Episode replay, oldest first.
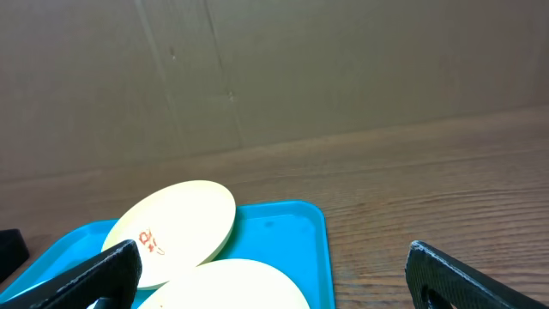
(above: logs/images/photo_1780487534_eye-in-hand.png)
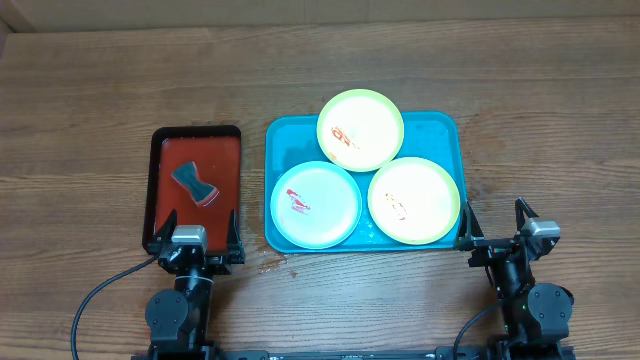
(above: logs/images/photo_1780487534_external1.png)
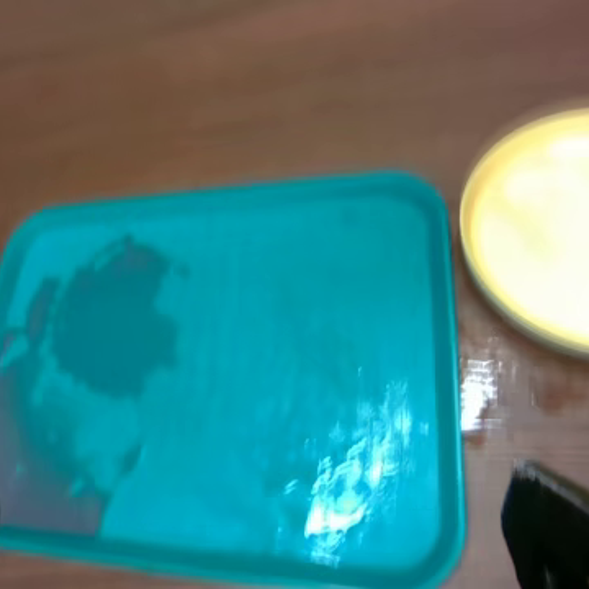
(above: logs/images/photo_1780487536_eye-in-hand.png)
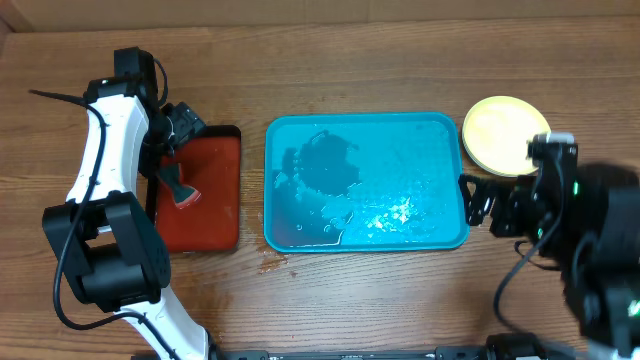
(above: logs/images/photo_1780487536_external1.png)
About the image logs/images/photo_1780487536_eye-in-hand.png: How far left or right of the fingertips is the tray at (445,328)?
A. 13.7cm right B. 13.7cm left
A.
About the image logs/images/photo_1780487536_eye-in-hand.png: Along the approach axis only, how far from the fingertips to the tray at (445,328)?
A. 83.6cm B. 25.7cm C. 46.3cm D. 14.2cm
B.
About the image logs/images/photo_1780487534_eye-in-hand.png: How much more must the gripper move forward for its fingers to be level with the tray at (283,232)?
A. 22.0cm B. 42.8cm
A.
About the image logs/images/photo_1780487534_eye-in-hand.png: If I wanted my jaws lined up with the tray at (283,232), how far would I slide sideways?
1.4cm right
